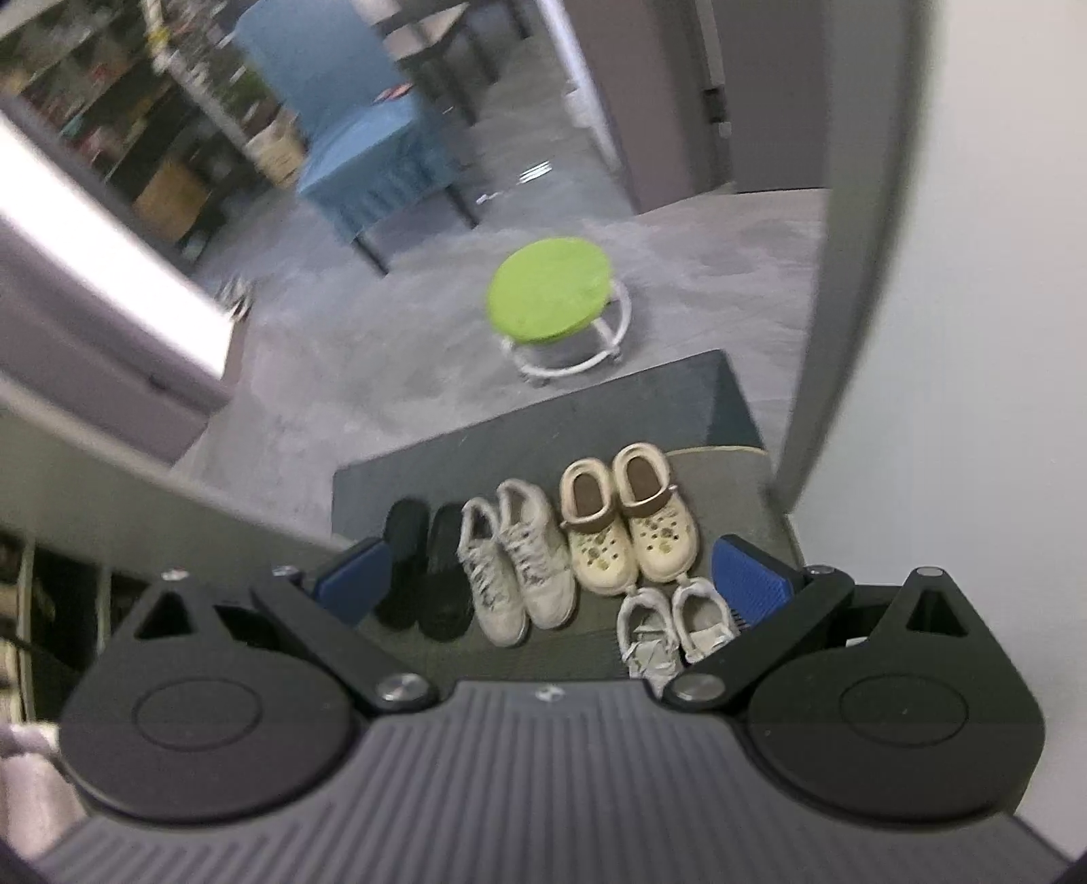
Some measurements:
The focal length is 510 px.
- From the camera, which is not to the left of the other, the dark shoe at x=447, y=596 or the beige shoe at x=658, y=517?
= the beige shoe
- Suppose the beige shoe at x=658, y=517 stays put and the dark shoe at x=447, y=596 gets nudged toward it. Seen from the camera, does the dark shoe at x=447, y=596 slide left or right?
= right
